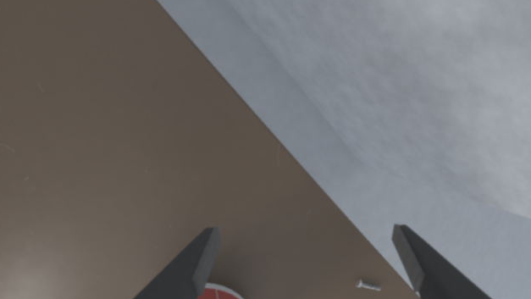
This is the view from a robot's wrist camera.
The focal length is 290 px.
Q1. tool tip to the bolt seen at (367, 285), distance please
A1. Around 5.8 in, I'd say.

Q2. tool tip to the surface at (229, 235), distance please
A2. Around 3.4 in, I'd say.

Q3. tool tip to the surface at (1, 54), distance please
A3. Around 9.5 in, I'd say.

